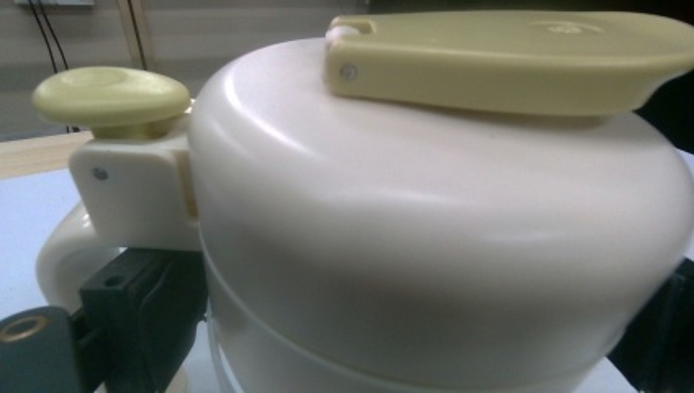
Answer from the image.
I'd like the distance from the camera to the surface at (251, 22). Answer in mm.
1283 mm
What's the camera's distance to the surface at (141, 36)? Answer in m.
1.134 m
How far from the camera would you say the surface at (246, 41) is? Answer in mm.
1309 mm
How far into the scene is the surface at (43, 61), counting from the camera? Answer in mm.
1002 mm
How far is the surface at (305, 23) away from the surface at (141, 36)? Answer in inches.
22.9 in
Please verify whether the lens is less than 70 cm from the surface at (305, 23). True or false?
false
